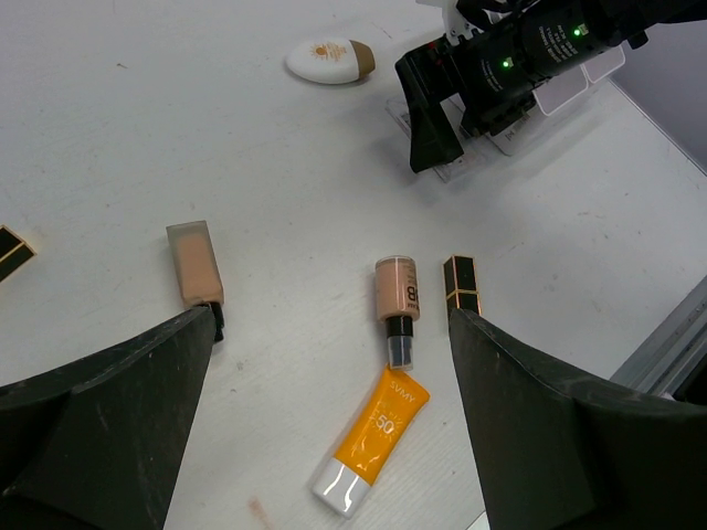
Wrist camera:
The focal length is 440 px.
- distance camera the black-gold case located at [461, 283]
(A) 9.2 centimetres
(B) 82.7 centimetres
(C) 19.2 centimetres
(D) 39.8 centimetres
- D
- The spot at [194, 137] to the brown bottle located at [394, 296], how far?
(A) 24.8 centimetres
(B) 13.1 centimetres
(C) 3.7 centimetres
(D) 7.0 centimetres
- A
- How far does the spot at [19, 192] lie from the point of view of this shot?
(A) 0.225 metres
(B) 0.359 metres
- B
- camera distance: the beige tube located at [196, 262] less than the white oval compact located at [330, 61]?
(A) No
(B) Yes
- B
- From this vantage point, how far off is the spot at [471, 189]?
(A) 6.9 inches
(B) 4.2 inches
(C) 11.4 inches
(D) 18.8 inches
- D
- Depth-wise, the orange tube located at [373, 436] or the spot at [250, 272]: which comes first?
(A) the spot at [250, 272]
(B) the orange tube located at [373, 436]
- B
